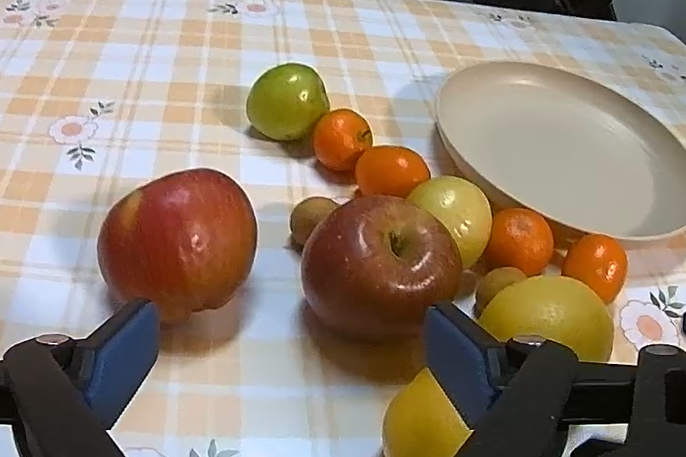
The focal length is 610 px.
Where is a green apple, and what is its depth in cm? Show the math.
Location: (287, 101)
Edges: (262, 137), (311, 68)
Apparent size = √((311 − 262)² + (137 − 68)²) = 85 px
True size ≈ 4.9 cm
Depth = focal length × true size ÷ apparent size = 610 × 4.9 ÷ 85 = 35.2 cm
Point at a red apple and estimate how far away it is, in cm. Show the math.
Location: (180, 242)
Edges: (100, 270), (256, 222)
Apparent size = √((256 − 100)² + (270 − 222)²) = 163 px
True size ≈ 6.6 cm
Depth = focal length × true size ÷ apparent size = 610 × 6.6 ÷ 163 = 24.7 cm
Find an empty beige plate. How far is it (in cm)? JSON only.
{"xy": [566, 149], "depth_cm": 38.7}
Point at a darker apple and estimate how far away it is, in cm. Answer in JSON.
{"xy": [378, 267], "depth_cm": 22.8}
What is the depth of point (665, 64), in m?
0.561
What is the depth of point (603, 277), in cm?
26.6
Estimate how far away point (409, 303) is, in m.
0.226
